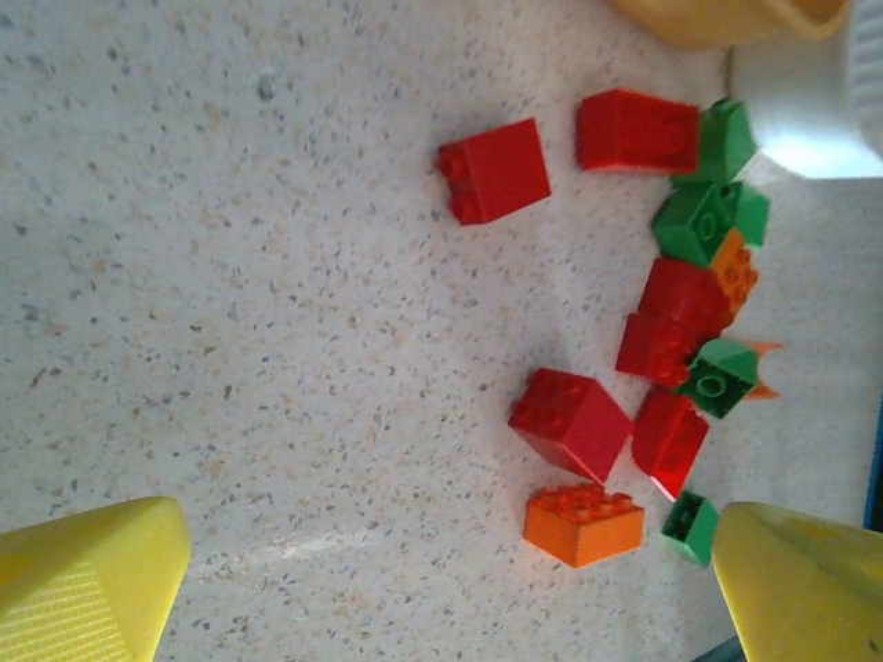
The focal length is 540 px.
[request] If a ripple spread out evenly in all directions from the camera, which object would it pass second, the small green brick at pixel x=691, y=523 or the red lego at pixel x=494, y=173?
[reply] the small green brick
[request] If this photo were turned upside down, which would then appear lower in it: the red lego at pixel x=494, y=173 or the orange brick at pixel x=581, y=524?
[reply] the red lego
[request] Which direction, left or right, should a viewer glance to move from the small green brick at pixel x=691, y=523 over to the red lego at pixel x=494, y=173 in this picture?
[reply] left
[request] Which way should the orange brick at pixel x=581, y=524 slide to get closer to the centre of the photo, left or right?
[reply] left
[request] If this photo were rotated 180 degrees, which side of the small green brick at pixel x=691, y=523 would the red lego at pixel x=494, y=173 be on: right or left?
[reply] right
[request] Trimming the picture strip by strip from its top, does the orange brick at pixel x=581, y=524 survive longer than the red lego at pixel x=494, y=173?
[reply] yes
